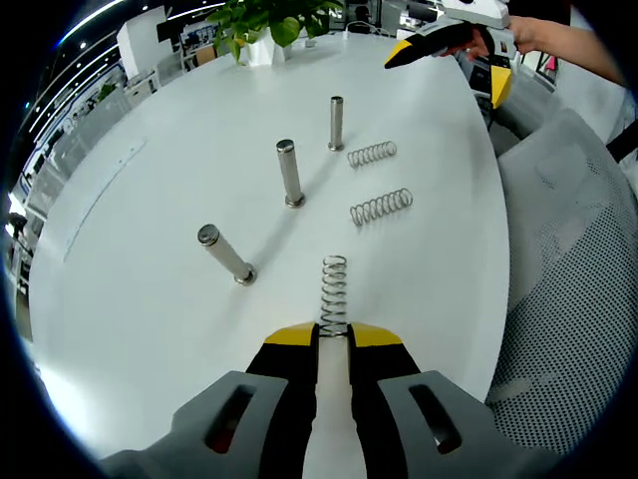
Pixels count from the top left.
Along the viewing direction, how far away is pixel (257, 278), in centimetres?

14.1

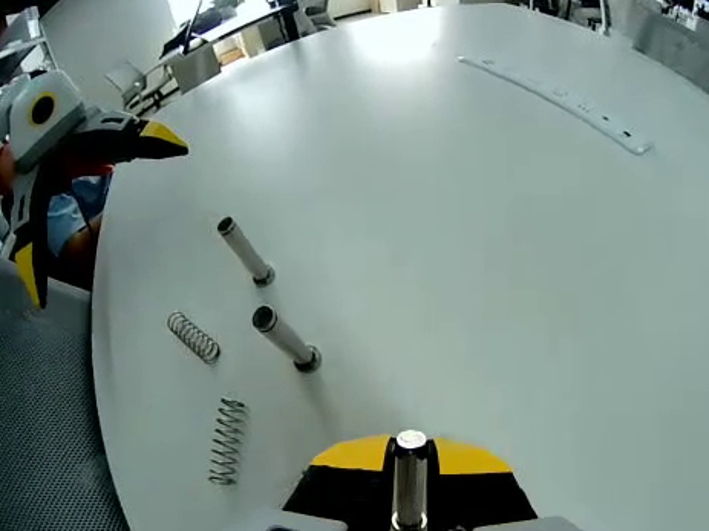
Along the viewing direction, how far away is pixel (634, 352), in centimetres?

13.9

